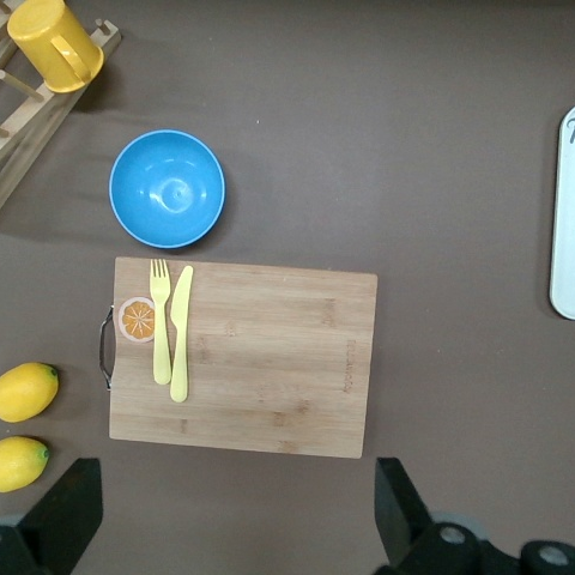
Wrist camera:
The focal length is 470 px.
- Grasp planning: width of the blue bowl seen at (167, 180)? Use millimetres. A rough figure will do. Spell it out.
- One hundred thirty-one millimetres.
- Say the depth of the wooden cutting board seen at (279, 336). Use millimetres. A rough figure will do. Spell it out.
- Five hundred eighty-two millimetres.
